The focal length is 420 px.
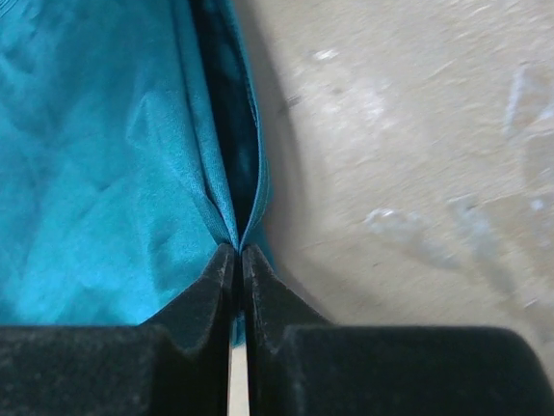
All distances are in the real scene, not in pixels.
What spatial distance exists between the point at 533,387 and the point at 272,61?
0.15m

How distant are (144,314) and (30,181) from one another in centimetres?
11.3

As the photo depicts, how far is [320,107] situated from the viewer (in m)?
0.16

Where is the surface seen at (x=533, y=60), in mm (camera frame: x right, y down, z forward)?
(75, -43, 128)

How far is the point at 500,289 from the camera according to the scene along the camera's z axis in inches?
5.26

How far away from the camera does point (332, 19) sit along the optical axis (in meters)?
0.15

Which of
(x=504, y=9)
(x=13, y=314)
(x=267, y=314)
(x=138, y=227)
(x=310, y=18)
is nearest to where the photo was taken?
(x=267, y=314)

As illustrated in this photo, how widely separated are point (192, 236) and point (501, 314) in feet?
0.38

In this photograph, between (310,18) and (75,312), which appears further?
(75,312)

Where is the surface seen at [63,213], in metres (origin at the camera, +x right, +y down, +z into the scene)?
(-0.119, 0.003, 0.222)

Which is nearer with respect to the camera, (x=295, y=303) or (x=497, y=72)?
(x=295, y=303)

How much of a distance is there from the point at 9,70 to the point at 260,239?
0.647 feet

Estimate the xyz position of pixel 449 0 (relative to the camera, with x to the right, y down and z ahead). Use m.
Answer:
(0.055, -0.066, 0.137)

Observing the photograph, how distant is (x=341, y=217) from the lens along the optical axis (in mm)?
154

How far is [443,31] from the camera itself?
138mm

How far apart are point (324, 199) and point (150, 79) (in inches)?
3.80

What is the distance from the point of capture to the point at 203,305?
0.09 meters

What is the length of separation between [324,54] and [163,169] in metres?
0.08

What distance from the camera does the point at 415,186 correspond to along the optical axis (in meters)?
0.14

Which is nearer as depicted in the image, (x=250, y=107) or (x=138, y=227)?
(x=250, y=107)

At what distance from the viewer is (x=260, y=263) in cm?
12.1

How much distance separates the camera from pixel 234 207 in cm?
16.8

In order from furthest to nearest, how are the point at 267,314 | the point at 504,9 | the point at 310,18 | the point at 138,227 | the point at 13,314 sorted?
the point at 13,314
the point at 138,227
the point at 310,18
the point at 504,9
the point at 267,314
